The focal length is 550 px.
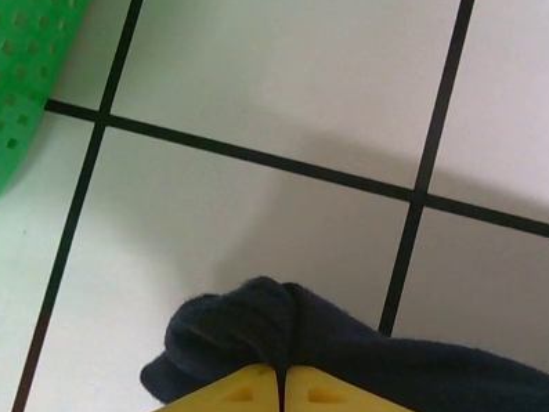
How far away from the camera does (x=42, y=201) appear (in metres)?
0.17

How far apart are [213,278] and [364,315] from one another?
4.5 centimetres

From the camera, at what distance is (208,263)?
16.2 cm

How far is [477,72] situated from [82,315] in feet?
0.45

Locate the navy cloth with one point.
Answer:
(245, 325)

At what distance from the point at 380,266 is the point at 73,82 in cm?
11.1

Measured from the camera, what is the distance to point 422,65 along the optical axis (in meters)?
0.16

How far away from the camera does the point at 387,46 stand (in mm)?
161

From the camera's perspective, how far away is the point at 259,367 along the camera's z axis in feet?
0.30

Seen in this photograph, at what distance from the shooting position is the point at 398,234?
6.17 inches

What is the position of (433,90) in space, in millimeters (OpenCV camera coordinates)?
(46, -34, 159)

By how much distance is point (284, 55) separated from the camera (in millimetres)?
165

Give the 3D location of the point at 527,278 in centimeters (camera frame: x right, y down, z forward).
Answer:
(7.0, 2.0, 15.2)

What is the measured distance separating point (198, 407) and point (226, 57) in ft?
0.38

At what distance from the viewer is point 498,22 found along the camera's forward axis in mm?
158
